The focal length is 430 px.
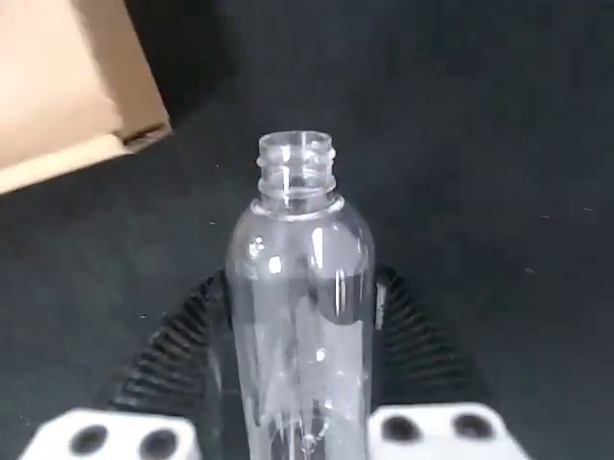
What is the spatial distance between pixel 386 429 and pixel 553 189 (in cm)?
16.1

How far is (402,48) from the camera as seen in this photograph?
0.568ft

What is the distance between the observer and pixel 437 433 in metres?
0.075

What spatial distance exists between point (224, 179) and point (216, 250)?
0.035 metres

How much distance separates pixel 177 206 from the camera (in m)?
0.196

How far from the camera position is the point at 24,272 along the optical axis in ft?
0.674

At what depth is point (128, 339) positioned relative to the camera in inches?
8.69

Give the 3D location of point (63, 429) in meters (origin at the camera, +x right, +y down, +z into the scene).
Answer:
(-0.042, 0.036, 0.076)

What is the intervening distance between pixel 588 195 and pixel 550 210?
1.8 cm

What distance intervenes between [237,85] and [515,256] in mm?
149

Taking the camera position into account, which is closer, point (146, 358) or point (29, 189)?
point (146, 358)

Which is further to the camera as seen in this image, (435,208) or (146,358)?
(435,208)

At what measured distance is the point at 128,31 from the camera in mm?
160

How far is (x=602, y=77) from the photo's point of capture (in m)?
0.178

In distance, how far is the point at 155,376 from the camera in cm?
9.2

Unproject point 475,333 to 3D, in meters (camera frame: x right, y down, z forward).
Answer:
(0.088, 0.056, 0.222)
